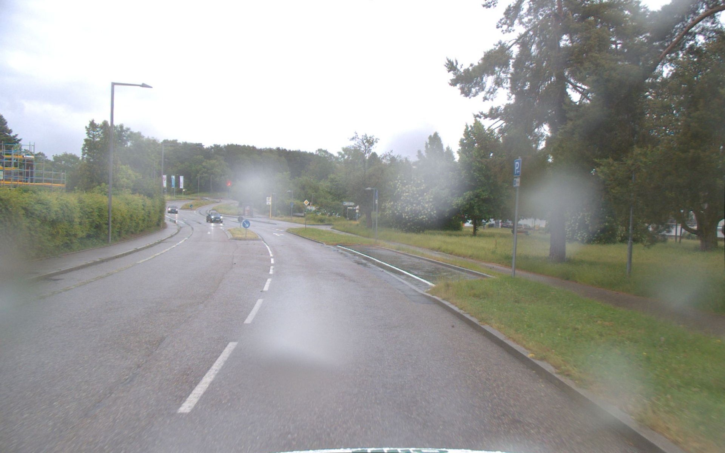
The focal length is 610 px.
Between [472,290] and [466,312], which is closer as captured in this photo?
[466,312]

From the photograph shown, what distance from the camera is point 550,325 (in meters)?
8.86

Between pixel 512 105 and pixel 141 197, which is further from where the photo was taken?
pixel 141 197

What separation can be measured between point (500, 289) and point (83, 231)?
21854 mm

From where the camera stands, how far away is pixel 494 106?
953 inches

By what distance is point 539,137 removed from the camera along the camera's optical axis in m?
25.2

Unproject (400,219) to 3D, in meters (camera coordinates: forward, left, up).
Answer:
(51.07, -2.65, 0.28)

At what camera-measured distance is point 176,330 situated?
8.77 m

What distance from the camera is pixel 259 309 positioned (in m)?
10.8

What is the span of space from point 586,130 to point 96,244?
78.2ft

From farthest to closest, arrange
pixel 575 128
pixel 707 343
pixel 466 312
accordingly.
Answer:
pixel 575 128 → pixel 466 312 → pixel 707 343

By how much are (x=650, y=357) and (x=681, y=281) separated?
409 inches

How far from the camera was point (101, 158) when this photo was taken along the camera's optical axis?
42.9 meters

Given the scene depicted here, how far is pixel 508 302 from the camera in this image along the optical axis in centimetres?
1120

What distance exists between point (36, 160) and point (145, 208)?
1012 cm

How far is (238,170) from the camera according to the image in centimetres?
4584

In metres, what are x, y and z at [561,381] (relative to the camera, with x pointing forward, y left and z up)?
(5.82, -1.84, -1.44)

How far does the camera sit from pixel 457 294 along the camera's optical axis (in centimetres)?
1203

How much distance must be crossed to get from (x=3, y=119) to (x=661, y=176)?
62.2 metres

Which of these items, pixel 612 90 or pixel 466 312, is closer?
pixel 466 312

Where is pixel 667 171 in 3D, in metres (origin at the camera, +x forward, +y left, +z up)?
(11.46, -5.62, 0.92)

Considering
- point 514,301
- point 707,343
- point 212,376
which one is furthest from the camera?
point 514,301

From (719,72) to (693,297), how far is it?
4.56 metres
